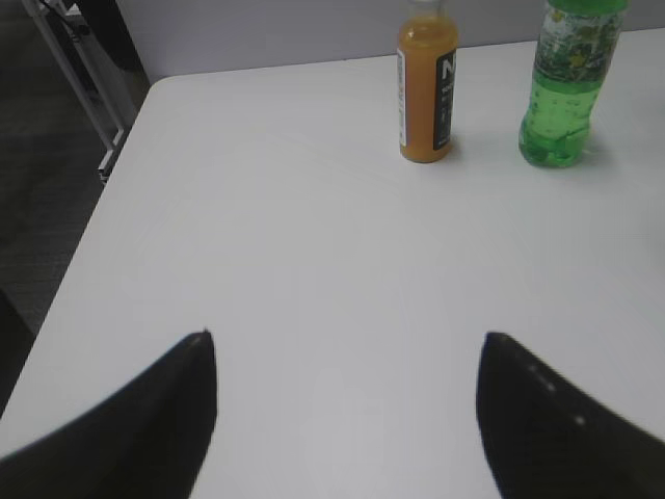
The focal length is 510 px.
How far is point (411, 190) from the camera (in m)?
0.47
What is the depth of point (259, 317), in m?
0.39
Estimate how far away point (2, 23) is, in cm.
245.5
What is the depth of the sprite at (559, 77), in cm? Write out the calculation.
True span ≈ 5.3 cm
Edges: (533, 72), (600, 86)
Span in the image = √((600 - 533)² + (86 - 72)²) = 68 px
Depth = focal length × true span / span in the image = 510 × 5.3 / 68 = 39.8 cm
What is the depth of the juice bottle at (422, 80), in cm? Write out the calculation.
True span ≈ 4.6 cm
Edges: (399, 79), (453, 82)
Span in the image = √((453 - 399)² + (82 - 79)²) = 54 px
Depth = focal length × true span / span in the image = 510 × 4.6 / 54 = 43.4 cm
